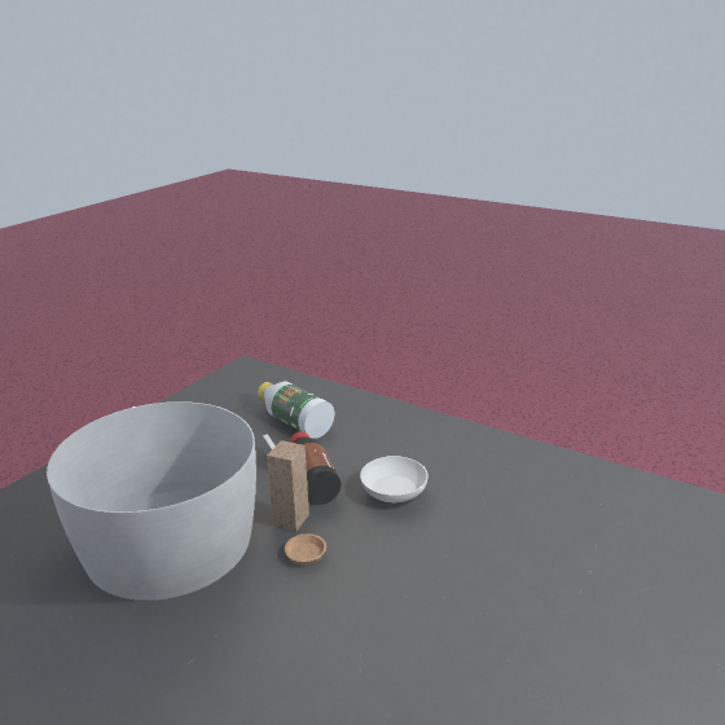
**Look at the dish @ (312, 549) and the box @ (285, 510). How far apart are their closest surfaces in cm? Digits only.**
2

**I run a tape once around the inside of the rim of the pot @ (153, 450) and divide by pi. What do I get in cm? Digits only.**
23

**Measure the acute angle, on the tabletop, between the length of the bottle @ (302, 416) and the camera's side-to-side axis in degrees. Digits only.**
46

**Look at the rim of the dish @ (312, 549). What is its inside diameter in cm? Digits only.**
4

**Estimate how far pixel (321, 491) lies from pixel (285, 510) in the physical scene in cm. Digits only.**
7

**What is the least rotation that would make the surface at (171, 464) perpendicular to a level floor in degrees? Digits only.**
9

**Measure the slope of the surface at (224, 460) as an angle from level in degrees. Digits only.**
82

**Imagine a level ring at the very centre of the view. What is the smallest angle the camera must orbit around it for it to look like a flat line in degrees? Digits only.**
26

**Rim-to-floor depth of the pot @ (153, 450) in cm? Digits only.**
13

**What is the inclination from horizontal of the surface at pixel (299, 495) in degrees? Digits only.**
89

